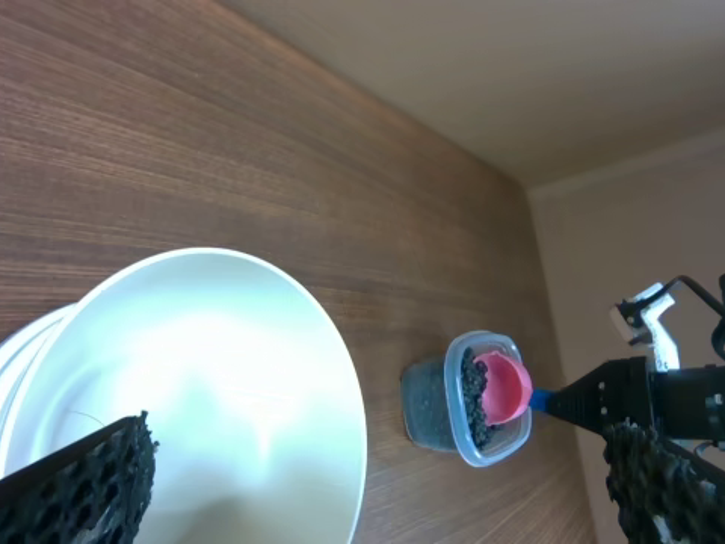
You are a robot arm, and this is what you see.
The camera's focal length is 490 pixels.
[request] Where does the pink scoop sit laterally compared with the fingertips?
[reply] Right 115 mm.
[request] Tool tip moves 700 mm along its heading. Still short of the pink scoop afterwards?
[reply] No.
